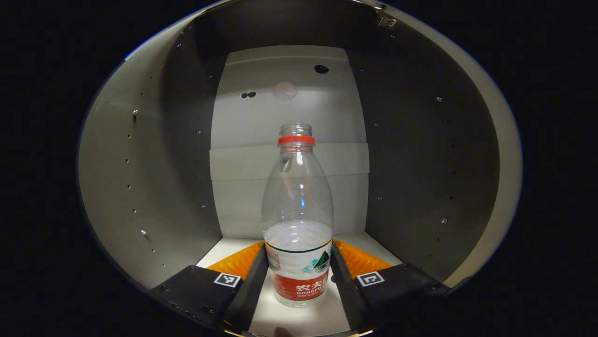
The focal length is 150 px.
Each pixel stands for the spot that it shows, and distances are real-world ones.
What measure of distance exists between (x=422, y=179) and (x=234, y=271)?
232 mm

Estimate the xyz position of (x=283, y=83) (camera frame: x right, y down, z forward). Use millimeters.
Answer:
(-33, -238, 302)

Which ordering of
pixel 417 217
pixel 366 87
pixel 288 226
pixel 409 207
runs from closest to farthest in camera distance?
pixel 288 226 → pixel 417 217 → pixel 409 207 → pixel 366 87

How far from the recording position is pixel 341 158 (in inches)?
11.86

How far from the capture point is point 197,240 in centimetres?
20.6

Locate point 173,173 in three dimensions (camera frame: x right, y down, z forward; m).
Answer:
(-0.195, 0.005, 0.176)

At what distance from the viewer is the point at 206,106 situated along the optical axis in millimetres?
263

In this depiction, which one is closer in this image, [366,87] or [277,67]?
[366,87]

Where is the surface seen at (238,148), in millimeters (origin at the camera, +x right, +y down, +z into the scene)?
(-120, -52, 285)

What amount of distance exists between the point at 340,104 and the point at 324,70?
127mm

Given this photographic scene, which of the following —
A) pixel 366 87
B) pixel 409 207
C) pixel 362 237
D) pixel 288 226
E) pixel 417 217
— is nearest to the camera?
pixel 288 226

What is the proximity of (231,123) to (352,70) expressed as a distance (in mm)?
357

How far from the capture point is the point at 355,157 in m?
0.30

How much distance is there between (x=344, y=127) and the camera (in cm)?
30.8

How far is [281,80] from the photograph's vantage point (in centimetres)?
30.2

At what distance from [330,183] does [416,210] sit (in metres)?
0.18

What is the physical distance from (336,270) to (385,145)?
0.789 feet

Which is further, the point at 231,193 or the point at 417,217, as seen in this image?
the point at 231,193

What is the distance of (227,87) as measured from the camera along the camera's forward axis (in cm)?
29.4

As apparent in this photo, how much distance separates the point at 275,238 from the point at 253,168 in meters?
0.21

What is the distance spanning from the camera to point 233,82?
29.5 centimetres

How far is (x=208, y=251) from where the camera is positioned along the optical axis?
9.04 inches

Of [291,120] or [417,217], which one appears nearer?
[417,217]
